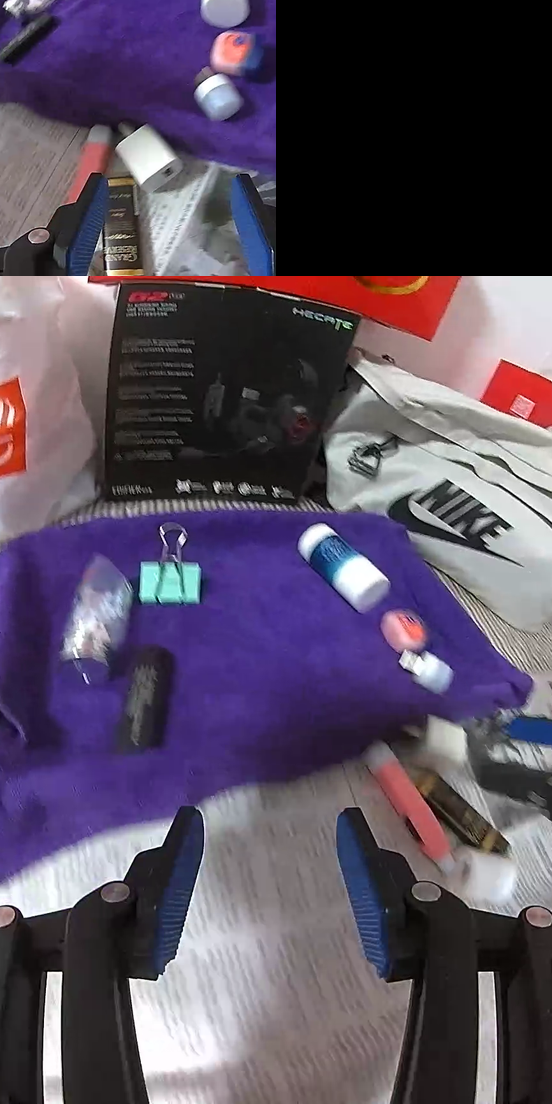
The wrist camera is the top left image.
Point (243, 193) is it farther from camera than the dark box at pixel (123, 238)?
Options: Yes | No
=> No
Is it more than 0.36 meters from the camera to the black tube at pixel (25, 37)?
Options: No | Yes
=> No
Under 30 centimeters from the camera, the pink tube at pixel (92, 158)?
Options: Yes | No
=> Yes
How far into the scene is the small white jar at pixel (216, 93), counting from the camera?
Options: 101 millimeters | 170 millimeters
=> 170 millimeters
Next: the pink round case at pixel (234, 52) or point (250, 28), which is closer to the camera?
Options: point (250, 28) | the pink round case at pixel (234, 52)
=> the pink round case at pixel (234, 52)
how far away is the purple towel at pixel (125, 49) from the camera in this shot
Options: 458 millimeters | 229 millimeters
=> 229 millimeters
